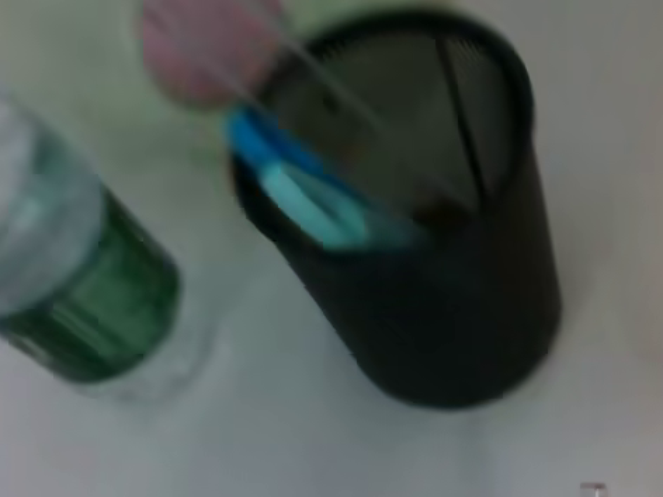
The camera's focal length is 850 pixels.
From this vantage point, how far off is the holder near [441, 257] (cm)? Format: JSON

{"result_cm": 21.5}

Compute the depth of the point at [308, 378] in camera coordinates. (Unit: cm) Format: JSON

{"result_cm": 31.3}

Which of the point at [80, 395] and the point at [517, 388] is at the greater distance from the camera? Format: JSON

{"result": "point at [80, 395]"}

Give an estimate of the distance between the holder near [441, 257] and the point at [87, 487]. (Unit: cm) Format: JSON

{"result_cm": 17.9}

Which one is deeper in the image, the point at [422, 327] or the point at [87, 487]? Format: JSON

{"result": "point at [87, 487]"}

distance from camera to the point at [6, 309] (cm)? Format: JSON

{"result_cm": 25.8}

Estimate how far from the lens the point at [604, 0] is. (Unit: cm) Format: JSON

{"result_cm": 34.8}

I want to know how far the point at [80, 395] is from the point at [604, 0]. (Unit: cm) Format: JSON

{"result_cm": 26.4}

